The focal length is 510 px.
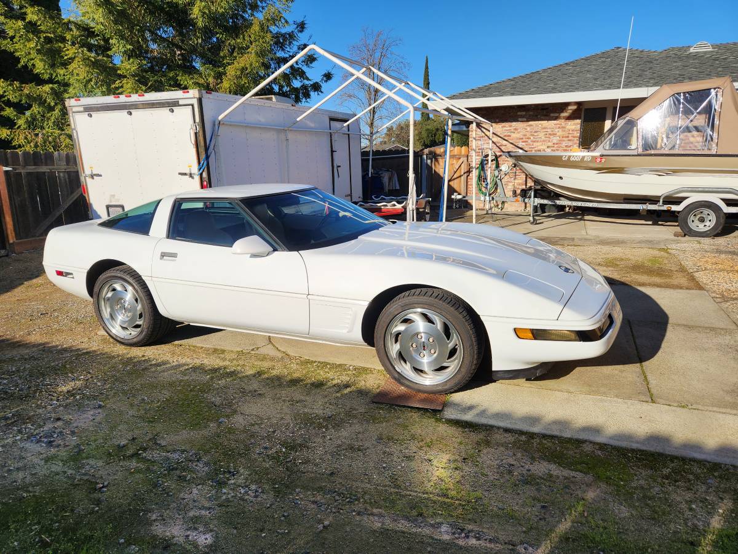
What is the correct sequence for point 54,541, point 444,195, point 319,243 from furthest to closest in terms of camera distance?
point 444,195
point 319,243
point 54,541

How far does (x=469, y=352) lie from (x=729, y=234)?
8.92m

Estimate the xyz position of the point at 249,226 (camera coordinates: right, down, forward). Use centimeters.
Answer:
(-97, -41, 418)

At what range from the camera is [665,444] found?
9.52 ft

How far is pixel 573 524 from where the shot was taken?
2.32 meters

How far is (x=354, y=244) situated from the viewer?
4098mm

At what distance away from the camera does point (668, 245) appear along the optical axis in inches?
346

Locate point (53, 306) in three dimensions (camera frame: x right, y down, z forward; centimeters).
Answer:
(-379, 35, 619)

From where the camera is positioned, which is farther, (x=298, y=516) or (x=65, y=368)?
(x=65, y=368)

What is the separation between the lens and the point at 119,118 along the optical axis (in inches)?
311

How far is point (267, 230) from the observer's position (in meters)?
4.08

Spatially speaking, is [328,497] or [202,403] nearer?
[328,497]

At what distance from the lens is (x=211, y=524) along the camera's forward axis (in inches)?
94.5

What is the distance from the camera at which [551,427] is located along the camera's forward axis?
3.14 m

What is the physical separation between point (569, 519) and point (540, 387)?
1389 mm

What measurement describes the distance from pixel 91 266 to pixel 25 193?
670cm

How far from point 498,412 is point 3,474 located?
2904 millimetres

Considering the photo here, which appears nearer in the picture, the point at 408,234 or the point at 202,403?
the point at 202,403

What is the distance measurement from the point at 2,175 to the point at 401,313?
919cm

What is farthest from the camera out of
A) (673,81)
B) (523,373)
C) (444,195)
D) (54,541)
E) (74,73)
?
(74,73)

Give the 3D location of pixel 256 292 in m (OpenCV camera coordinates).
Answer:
(-0.87, 0.12, 3.97)

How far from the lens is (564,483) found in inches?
103

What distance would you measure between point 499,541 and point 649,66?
1551 cm
